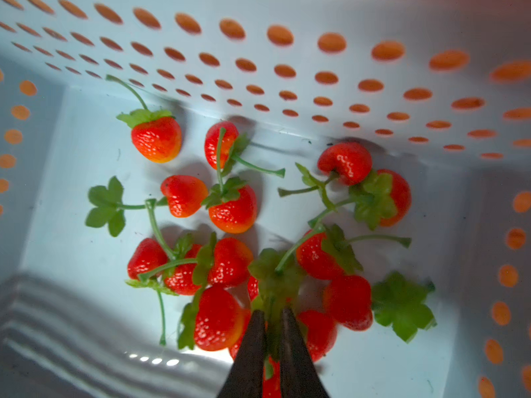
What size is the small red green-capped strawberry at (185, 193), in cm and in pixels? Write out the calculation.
Actual span ≈ 2.3 cm
Edges: (177, 175), (194, 213)
Span in the image = √((194 - 177)² + (213 - 175)²) = 42 px
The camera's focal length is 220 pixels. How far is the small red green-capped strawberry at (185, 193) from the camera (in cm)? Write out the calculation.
Depth = focal length × actual span / span in the image = 220 × 2.3 / 42 = 12.0 cm
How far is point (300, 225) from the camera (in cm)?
12.7
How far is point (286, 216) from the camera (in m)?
0.129
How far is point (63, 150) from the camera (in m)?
0.159
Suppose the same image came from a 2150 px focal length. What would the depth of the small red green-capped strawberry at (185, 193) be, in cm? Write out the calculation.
Depth = focal length × actual span / span in the image = 2150 × 2.3 / 42 = 117.7 cm
